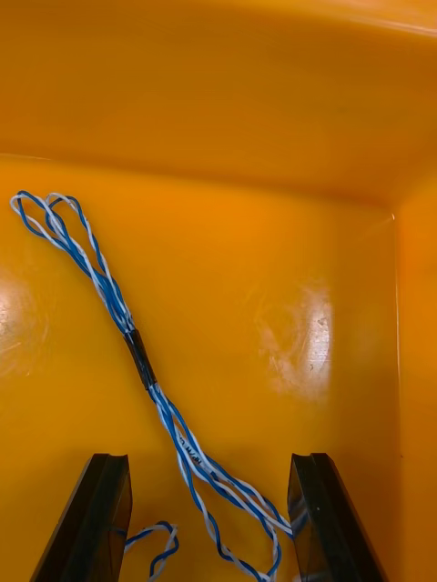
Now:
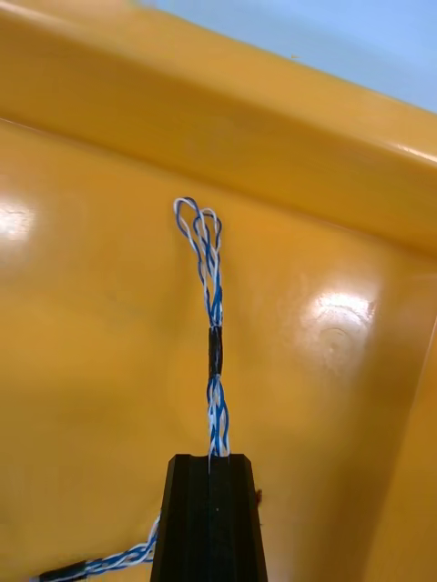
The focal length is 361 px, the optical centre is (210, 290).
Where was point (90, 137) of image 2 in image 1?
out of view
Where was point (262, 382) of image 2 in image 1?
[191, 394]
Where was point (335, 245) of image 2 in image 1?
[249, 206]
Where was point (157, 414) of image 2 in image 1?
[48, 469]
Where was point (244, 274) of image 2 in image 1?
[141, 258]
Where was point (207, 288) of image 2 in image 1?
[94, 284]
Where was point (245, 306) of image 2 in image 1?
[149, 298]
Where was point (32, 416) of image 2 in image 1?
out of view
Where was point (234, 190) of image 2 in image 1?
[110, 162]
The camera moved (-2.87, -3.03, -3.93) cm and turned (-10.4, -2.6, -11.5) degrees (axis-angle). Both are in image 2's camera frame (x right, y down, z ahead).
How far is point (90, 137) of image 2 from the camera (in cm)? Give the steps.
In image 1: out of view, so can't triangulate
Estimated depth ≈ 14.7 cm
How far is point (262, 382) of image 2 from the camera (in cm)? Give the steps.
In image 1: (191, 394)
Lens distortion: small
Without the rotation = (191, 394) rotated by (10.4, 2.6, 11.5) degrees = (194, 322)
Parallax in x = 194 - 262 = -68 px
Pixels from centre = 194 - 210 = -16 px
Depth = (focal length · move right - pixels from centre · move ahead) / parallax = (361 · (-2.87) - (-16) · (-3.93)) / (-68) = (-1036.07 - 62.88) / (-68) = -1098.95 / (-68) = 16.2 cm
